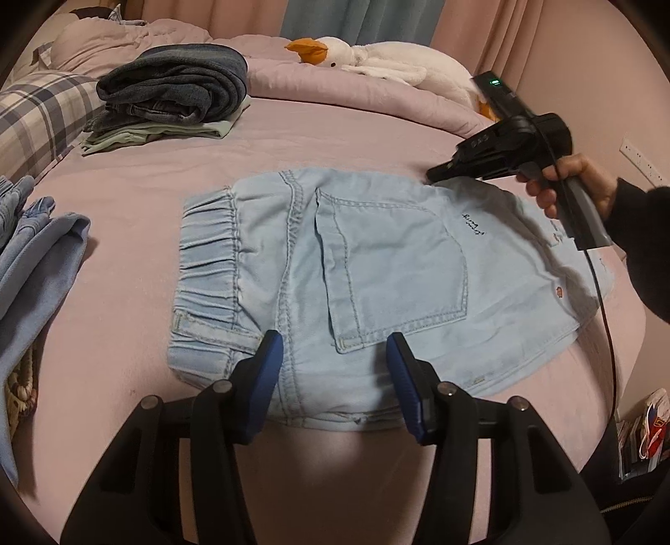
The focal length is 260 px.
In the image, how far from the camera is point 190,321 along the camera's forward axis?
0.109 m

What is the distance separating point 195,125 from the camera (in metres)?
0.238

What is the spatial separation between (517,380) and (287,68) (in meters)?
0.564

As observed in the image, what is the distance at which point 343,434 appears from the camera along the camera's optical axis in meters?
0.101

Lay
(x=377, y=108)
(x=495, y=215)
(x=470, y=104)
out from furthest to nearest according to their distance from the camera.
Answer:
1. (x=470, y=104)
2. (x=377, y=108)
3. (x=495, y=215)

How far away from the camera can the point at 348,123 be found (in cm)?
36.6

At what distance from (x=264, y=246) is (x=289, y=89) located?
1.360 ft

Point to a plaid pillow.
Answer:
(38, 112)

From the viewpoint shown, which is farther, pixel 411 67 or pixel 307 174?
pixel 411 67

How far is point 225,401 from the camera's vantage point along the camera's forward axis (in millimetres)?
68

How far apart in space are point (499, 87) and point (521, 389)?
22.0 cm

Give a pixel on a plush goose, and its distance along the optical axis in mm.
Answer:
[377, 58], 557 mm

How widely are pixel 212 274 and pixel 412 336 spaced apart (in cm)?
11.1

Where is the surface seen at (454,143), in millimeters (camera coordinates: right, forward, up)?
(257, 454, 278)

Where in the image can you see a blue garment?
[38, 252]

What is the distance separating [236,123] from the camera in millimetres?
295

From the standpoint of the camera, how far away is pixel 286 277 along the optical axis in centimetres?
13.3

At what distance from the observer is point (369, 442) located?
3.93 inches

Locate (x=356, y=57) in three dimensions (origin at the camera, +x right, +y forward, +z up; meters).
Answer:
(0.069, 0.563, 0.642)

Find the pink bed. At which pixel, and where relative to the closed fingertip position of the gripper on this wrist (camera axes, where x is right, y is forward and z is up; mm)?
(335, 134), offset (2, 187, 226)

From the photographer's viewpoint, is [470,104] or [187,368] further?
[470,104]
